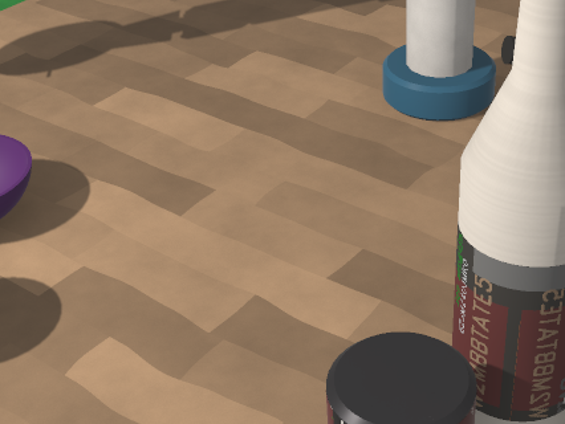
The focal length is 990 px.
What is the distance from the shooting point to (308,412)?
614 mm

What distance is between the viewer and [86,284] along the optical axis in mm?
734

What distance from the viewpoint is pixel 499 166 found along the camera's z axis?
46.4cm

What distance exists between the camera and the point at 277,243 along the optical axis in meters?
0.760

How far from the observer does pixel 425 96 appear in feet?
2.887

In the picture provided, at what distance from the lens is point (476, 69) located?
2.949 ft

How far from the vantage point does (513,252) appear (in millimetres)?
477

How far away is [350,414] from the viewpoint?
463 mm
